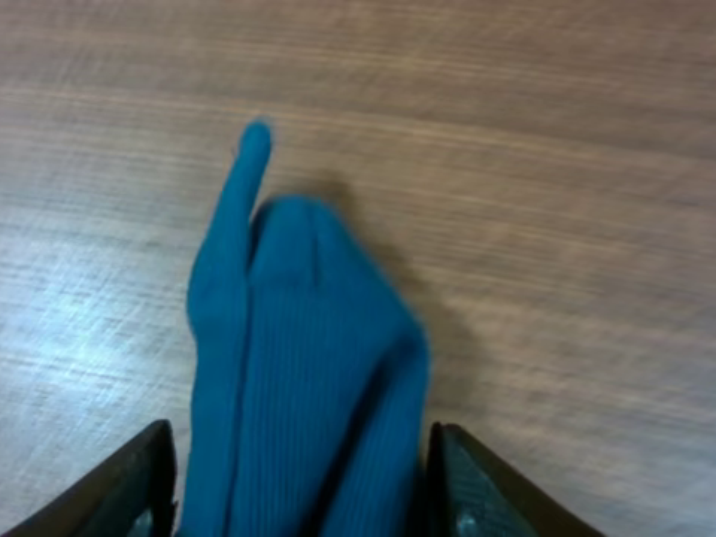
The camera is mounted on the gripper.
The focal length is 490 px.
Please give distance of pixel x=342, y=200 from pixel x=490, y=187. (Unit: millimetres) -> 37 mm
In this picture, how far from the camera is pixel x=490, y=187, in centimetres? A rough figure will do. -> 12 cm
